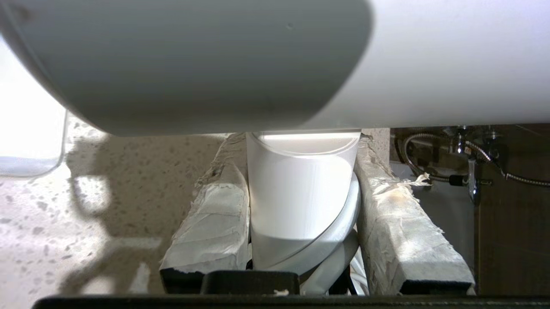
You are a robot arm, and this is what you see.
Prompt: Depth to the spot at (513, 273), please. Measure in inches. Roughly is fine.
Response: 37 inches from the camera.

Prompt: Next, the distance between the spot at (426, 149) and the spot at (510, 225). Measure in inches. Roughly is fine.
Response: About 17 inches apart.

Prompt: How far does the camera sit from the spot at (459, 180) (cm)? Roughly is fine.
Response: Depth: 66 centimetres.

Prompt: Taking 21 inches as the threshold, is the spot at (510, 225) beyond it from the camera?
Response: Yes.

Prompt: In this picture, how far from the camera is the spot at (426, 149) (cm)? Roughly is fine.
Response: Maybe 86 centimetres.

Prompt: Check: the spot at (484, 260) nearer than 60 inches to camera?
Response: Yes.

